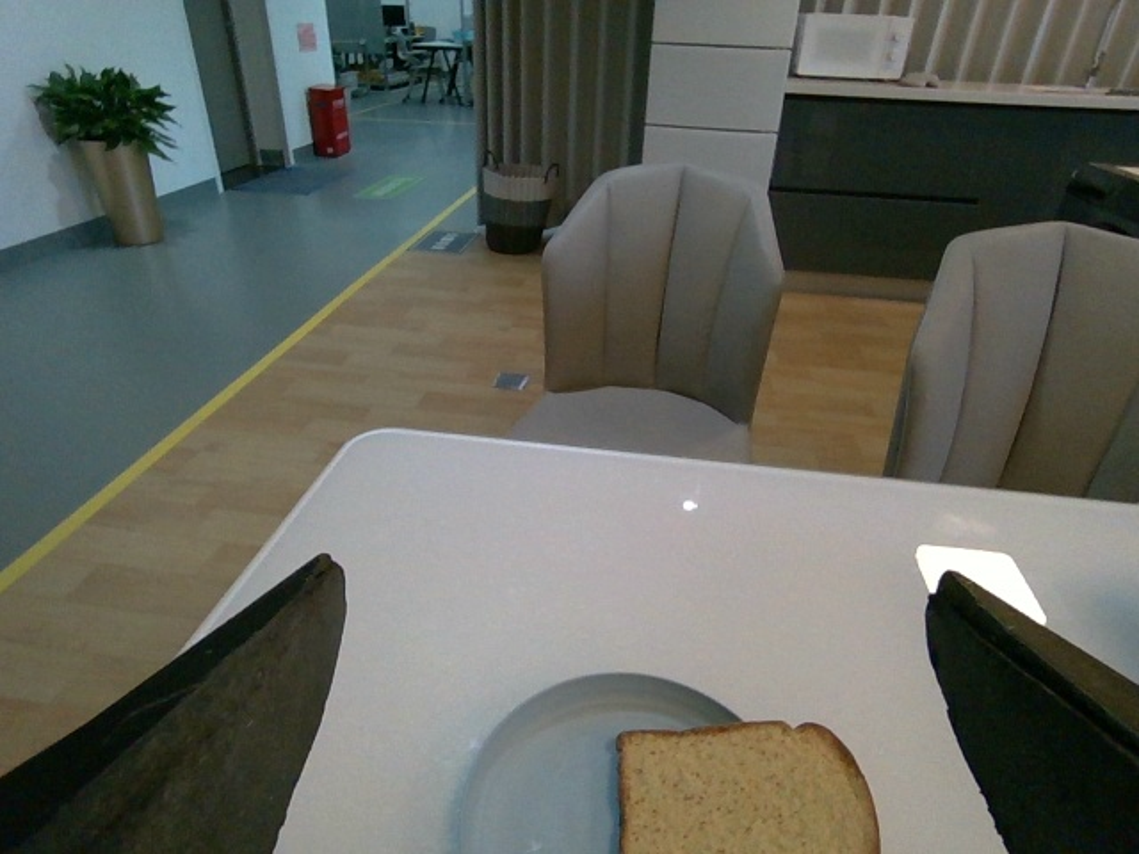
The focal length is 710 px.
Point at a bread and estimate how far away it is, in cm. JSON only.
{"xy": [744, 790], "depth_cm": 39.5}
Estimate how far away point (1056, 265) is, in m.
1.019
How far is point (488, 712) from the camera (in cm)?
49.0
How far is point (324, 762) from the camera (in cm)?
45.6
